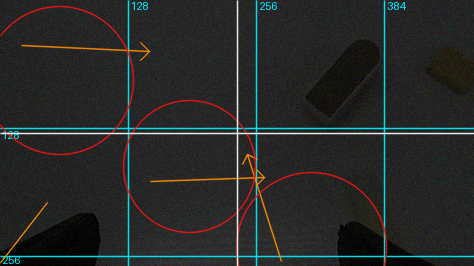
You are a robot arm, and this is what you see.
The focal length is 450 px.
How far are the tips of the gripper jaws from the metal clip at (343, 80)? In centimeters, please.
around 19.7 centimetres

